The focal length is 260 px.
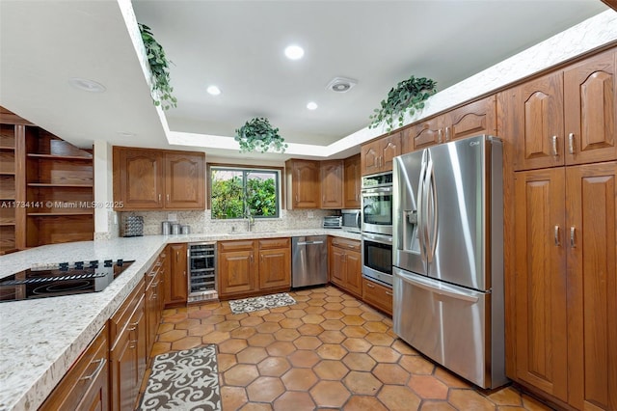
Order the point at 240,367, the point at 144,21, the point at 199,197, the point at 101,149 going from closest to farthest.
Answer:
1. the point at 144,21
2. the point at 240,367
3. the point at 101,149
4. the point at 199,197

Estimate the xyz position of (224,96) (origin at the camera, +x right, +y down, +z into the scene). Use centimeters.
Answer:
(-95, -123, 293)

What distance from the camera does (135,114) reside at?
2250mm

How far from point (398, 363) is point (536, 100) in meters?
2.13

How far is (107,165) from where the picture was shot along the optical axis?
10.4ft

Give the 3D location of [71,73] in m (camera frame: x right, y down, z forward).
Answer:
(-1.42, -0.79, 1.56)

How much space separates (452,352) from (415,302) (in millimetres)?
426

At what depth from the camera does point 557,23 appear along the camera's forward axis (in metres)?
1.86

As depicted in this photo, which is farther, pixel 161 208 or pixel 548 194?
pixel 161 208

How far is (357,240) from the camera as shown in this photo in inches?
138

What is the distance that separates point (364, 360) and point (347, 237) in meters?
1.72

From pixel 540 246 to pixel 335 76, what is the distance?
2131mm

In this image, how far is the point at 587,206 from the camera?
1.42 meters

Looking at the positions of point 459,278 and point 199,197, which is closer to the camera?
point 459,278

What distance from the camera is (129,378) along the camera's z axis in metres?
1.40

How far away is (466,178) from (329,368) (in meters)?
1.77

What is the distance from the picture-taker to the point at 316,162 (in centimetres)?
454

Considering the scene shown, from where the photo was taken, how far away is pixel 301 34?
191 cm

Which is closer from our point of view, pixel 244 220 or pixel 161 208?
pixel 161 208

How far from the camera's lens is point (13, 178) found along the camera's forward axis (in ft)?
10.4

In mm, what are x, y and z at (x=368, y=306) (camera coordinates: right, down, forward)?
(768, 1284, 3303)

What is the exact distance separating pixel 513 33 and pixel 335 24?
1.36m

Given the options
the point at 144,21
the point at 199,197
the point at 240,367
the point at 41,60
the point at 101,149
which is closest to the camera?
the point at 41,60
